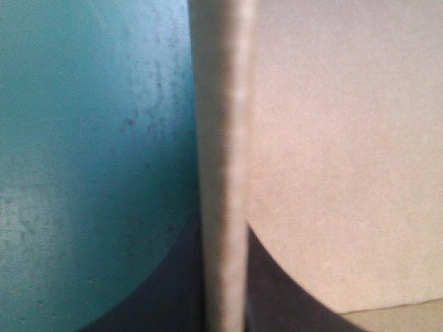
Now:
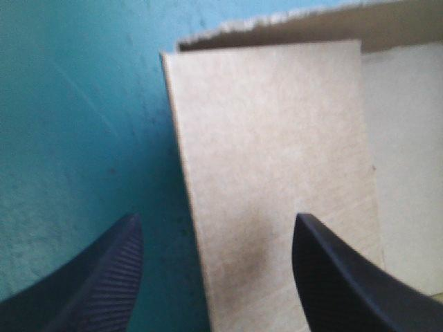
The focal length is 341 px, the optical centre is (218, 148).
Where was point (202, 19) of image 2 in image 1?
out of view
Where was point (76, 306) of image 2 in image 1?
on the gripper
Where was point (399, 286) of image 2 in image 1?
on the gripper
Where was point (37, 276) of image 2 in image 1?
[26, 227]
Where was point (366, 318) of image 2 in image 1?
on the gripper
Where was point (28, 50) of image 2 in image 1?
out of view
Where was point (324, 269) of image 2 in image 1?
on the gripper
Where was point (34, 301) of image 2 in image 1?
on the gripper
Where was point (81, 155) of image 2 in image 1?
[96, 97]
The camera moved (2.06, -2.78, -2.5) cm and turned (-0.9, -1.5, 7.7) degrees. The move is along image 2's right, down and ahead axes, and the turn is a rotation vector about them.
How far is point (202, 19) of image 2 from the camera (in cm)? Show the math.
Match in image 1: out of view, so can't triangulate
Depth ≈ 22.7 cm
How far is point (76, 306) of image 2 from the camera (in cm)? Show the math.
Match in image 1: it moves with the camera, so can't triangulate
Depth ≈ 6.6 cm
